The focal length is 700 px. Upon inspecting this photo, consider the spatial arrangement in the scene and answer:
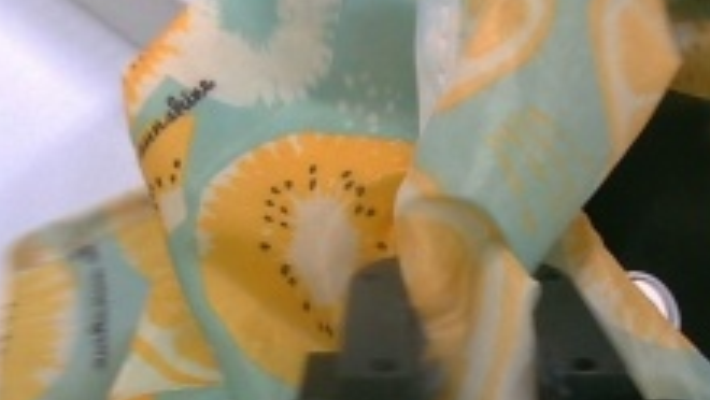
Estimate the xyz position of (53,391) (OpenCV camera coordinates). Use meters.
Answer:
(-0.043, 0.027, 0.099)

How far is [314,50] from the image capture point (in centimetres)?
12.3

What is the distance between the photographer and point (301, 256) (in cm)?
10.4

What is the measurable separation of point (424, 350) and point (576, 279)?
0.028 meters

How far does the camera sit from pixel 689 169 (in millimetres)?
149

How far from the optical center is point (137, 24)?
214 mm

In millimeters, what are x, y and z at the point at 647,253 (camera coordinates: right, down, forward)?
(59, 11, 139)

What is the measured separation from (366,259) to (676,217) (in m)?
0.074

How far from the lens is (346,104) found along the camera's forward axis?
0.120 metres

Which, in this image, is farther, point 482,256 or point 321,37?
point 321,37

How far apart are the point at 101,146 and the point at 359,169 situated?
0.117 m

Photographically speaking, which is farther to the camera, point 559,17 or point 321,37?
point 321,37

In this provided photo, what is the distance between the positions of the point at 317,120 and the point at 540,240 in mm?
43

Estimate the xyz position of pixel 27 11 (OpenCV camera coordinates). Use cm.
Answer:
(-10.3, -5.9, 23.2)

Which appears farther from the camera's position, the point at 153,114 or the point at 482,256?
the point at 153,114

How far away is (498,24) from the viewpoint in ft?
0.315

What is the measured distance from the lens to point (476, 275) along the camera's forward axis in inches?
3.63

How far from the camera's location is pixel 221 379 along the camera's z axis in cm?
10.1

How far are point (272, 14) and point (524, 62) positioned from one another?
0.159 ft

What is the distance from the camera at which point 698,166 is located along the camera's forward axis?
0.491 ft
